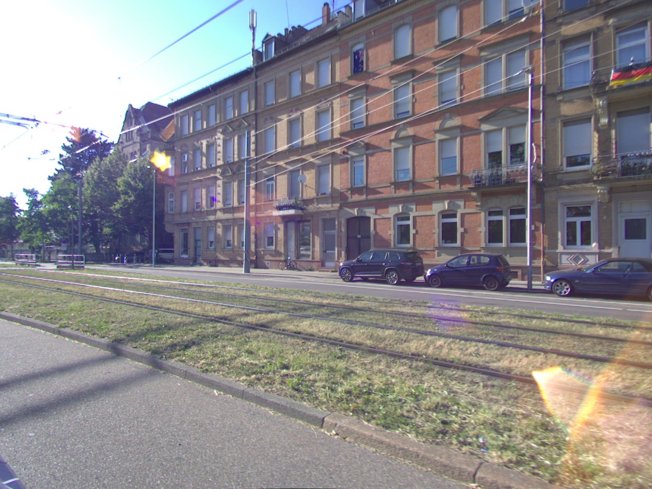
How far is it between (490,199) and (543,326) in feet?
49.1

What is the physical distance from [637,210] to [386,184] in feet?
39.5

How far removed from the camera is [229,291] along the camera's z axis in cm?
1380

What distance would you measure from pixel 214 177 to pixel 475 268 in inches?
1019

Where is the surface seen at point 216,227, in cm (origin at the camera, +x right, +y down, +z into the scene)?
(-981, -147, 3570)

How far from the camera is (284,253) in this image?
3055 centimetres

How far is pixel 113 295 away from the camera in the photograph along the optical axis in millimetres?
12189

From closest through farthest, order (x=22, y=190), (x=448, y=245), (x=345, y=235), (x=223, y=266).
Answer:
(x=448, y=245) < (x=345, y=235) < (x=223, y=266) < (x=22, y=190)

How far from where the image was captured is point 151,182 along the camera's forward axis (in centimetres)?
4281

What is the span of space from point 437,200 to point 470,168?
2344mm

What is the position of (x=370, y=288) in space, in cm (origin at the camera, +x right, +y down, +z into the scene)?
(199, 195, 1857)

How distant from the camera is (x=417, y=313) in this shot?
883 cm

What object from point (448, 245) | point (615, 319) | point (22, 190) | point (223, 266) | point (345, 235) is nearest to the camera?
point (615, 319)

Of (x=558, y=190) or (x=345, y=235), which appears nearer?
(x=558, y=190)

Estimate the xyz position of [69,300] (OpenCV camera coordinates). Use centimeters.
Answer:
(-715, 150, 1088)

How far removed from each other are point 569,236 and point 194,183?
3042cm

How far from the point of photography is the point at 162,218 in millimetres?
43979

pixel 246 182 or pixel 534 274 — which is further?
pixel 246 182

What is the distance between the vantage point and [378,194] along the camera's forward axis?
2551cm

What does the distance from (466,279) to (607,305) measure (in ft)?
17.2

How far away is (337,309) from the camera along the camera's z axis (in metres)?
9.38

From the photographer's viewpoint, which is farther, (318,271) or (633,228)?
(318,271)

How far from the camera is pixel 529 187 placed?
17.2m
